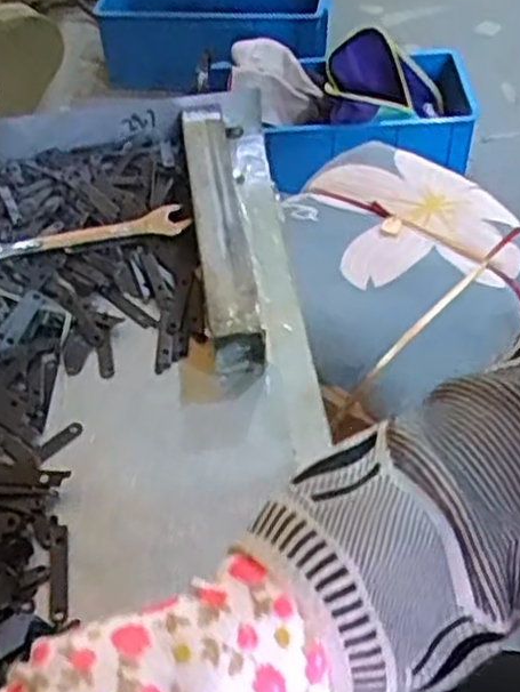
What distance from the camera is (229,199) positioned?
0.551m

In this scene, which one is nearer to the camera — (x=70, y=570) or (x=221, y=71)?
(x=70, y=570)

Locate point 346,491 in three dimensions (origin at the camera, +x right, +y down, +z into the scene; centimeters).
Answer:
(3.3, 5.5, 32.7)

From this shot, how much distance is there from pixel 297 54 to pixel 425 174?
1086mm

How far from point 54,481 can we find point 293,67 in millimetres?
1669

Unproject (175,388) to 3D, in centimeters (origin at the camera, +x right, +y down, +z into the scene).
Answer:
(-4.7, 2.4, 47.8)

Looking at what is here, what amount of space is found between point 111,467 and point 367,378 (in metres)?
0.459

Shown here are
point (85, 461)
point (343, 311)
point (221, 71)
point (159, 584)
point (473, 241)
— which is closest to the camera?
point (159, 584)

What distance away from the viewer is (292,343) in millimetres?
497

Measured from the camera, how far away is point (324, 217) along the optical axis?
1.000 metres

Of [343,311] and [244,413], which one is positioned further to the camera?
[343,311]

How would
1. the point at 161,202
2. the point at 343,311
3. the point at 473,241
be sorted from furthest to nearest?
1. the point at 473,241
2. the point at 343,311
3. the point at 161,202

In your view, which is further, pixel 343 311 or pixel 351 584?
pixel 343 311

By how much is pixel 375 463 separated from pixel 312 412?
0.119m

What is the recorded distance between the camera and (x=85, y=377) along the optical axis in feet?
1.591

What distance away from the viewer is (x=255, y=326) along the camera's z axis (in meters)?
0.466

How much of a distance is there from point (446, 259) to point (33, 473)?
607 mm

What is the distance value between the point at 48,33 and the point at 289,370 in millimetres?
1364

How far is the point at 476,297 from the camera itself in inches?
35.15

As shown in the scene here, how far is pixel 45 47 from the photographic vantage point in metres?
1.620

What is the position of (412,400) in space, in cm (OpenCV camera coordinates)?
(14.9, 5.4, 85.7)

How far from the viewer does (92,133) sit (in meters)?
0.637

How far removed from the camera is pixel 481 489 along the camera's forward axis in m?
0.328
